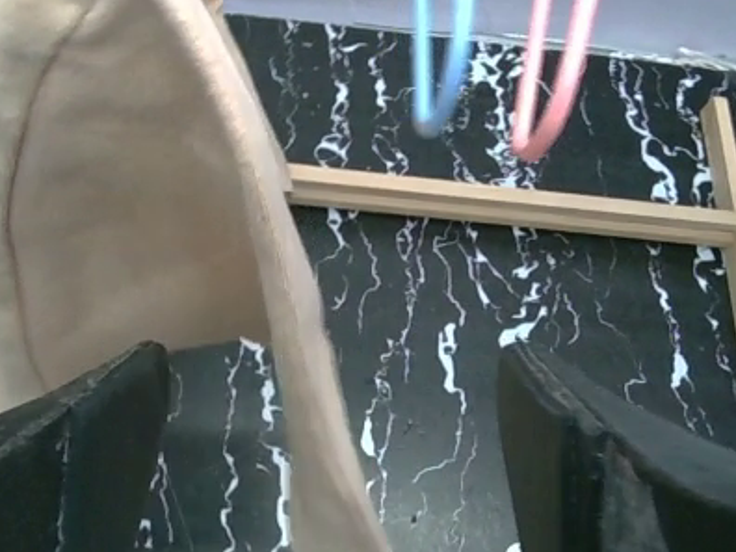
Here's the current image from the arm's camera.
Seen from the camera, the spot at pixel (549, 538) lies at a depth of 12.2 cm.
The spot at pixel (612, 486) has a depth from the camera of 9.2 cm.
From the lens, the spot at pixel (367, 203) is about 55.0 cm away.
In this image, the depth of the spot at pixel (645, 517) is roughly 8.2 cm.
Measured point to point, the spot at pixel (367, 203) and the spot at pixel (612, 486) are 46.6 cm apart.
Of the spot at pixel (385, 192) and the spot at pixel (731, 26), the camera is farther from the spot at pixel (731, 26).
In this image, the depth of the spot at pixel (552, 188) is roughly 60.1 cm.
